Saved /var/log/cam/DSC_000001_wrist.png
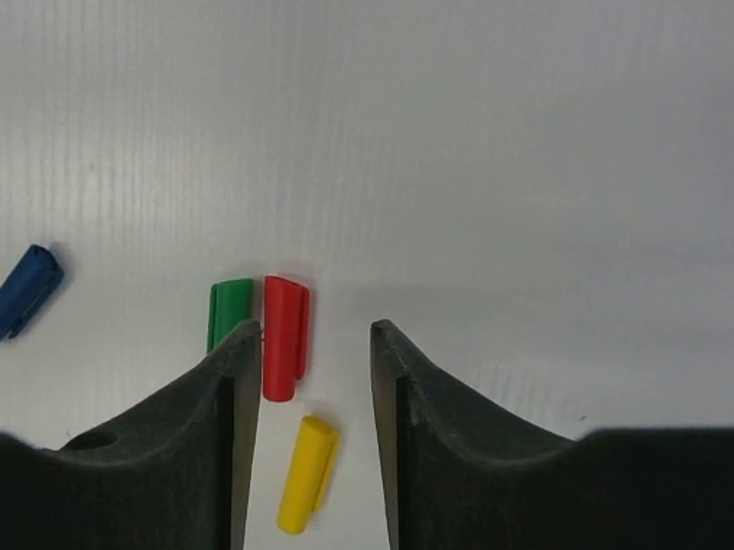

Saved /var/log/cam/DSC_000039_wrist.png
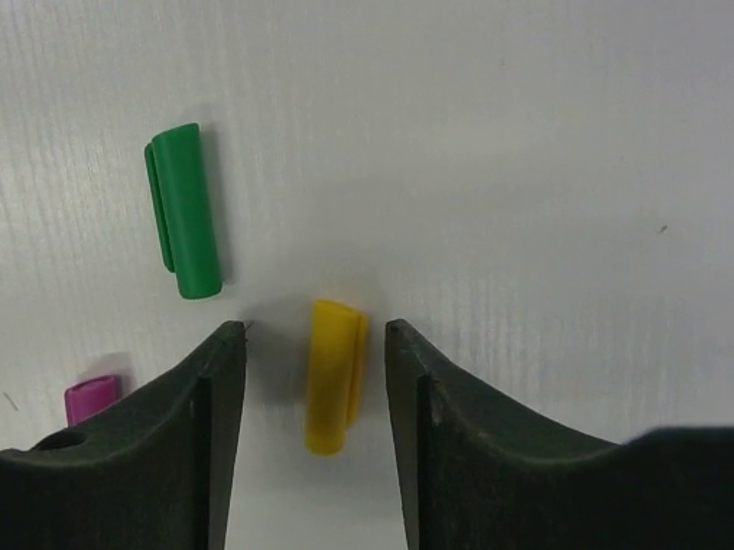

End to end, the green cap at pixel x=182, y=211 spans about 4.1 cm.
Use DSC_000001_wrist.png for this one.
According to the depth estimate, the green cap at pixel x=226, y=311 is 18.6 cm from the camera.
